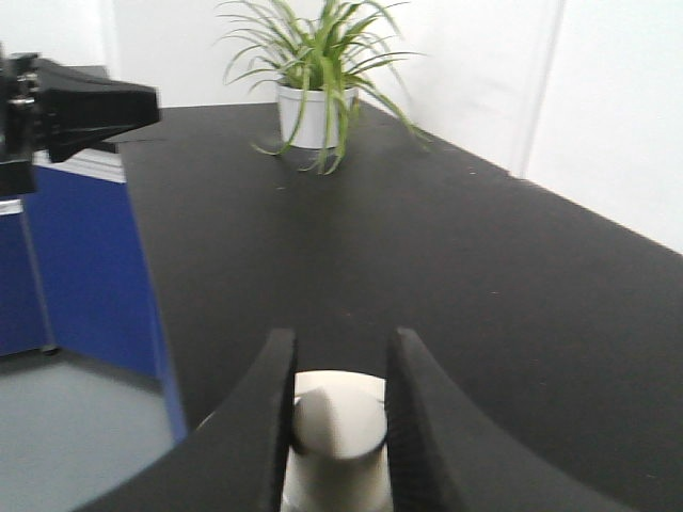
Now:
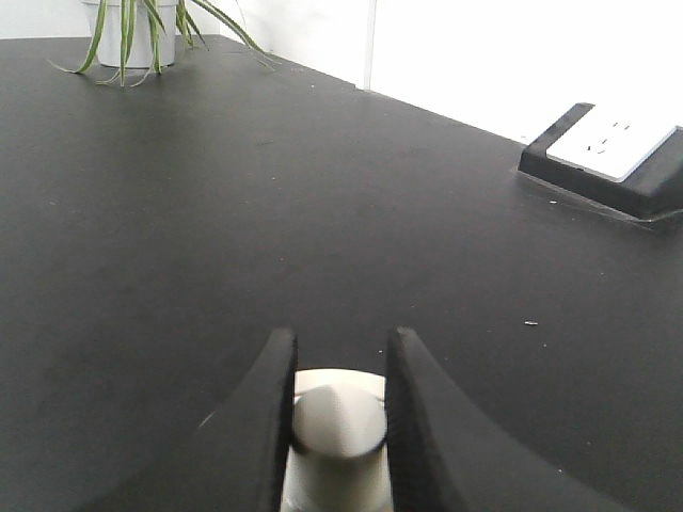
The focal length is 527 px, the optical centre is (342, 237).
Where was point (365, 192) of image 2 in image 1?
[574, 310]
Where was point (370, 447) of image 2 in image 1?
moved
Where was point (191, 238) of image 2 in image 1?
[467, 355]
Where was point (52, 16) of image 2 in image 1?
[230, 86]
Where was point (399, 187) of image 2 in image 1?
[599, 305]
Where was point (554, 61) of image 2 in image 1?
out of view
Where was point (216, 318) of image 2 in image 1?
[525, 436]
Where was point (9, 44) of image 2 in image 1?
[199, 112]
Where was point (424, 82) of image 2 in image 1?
[584, 183]
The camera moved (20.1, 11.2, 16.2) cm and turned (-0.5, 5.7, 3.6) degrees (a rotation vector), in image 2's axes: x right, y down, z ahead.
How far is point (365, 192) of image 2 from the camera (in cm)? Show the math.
Same point in image 1: (574, 310)
Lens distortion: small
Without the rotation = (574, 310) rotated by (0.5, -5.7, -3.6) degrees = (517, 290)
Parallax in x = 517 - 365 = 152 px
Pixels from centre = 517 - 342 = 175 px
Depth = (focal length × move right - pixels from centre × move ahead) / parallax = (527 × 20.1 - 175 × 16.2) / 152 = (10592.7 - 2835) / 152 = 7757.7 / 152 = 51.0 cm
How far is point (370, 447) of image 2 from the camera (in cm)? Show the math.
Same point in image 1: it moved, so can't triangulate
Depth ≈ 10.9 cm
